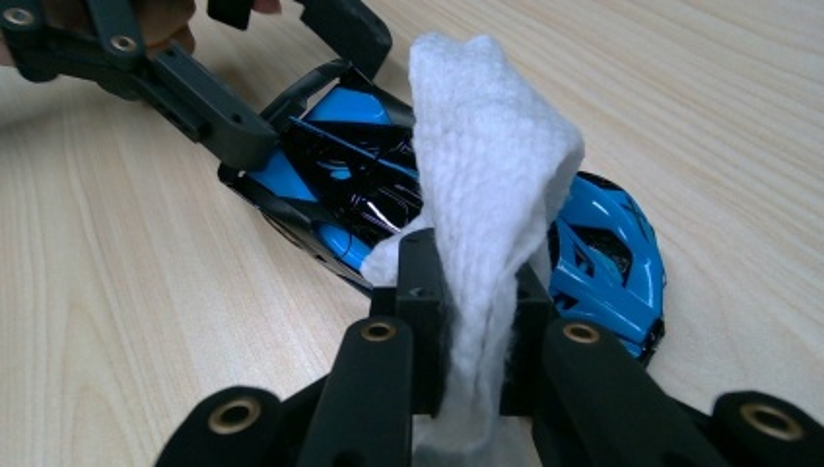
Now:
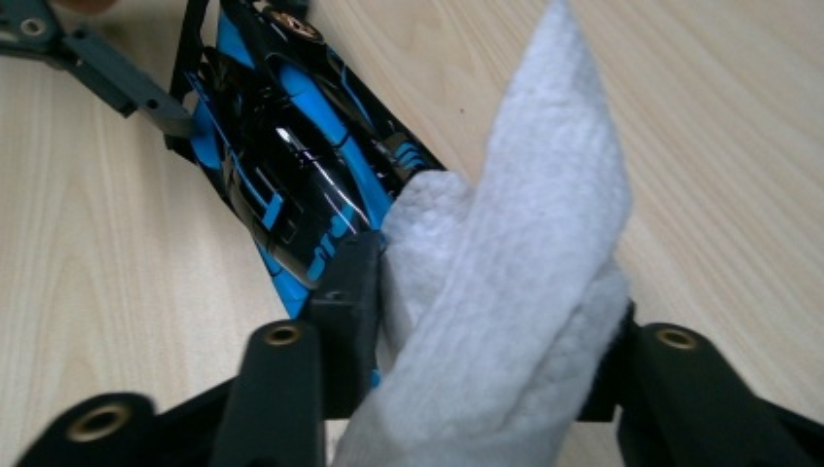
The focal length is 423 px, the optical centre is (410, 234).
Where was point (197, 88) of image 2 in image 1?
moved
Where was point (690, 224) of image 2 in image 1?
[749, 179]
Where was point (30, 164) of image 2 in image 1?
[26, 297]
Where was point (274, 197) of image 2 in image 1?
moved
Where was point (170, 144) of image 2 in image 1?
moved
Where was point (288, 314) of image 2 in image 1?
hidden
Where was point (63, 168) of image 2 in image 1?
[62, 292]
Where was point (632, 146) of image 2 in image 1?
[654, 117]
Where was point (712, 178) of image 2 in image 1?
[752, 126]
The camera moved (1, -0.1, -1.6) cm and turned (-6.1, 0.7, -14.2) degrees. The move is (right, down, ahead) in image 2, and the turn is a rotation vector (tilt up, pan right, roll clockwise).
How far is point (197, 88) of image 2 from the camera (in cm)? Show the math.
Match in image 1: it moved, so can't triangulate
Depth ≈ 16.2 cm
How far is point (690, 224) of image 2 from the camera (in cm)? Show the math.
Match in image 1: (749, 179)
Lens distortion: small
Corrected for the turn = (749, 179) rotated by (6.1, -0.7, 14.2) degrees = (752, 219)
Parallax in x = 752 - 690 = 62 px
Pixels from centre = 752 - 410 = 342 px
Depth = (focal length × move right - pixels from centre × move ahead) / parallax = (423 × 1 - 342 × (-1.6)) / 62 = (423 - (-547.2)) / 62 = 970.2 / 62 = 15.6 cm
